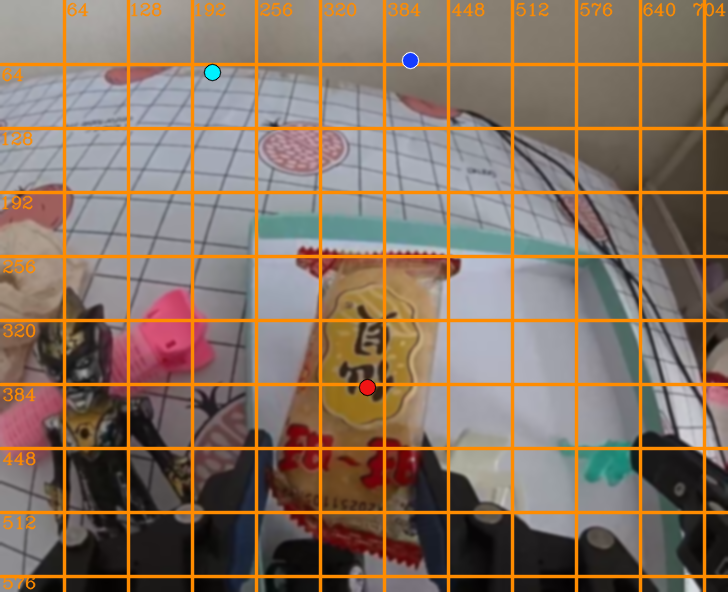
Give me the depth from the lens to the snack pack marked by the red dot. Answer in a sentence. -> Relative to the camera, the snack pack marked by the red dot sits at a depth of 4.2 inches.
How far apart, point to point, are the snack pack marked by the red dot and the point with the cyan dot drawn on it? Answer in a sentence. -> Measured point to point, the snack pack marked by the red dot and the point with the cyan dot drawn on it are 13.7 inches apart.
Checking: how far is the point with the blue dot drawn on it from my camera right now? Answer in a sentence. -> Measured from the camera, the point with the blue dot drawn on it is 14.8 inches away.
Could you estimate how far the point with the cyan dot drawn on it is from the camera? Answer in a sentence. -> In this image, the depth of the point with the cyan dot drawn on it is roughly 12.2 inches.
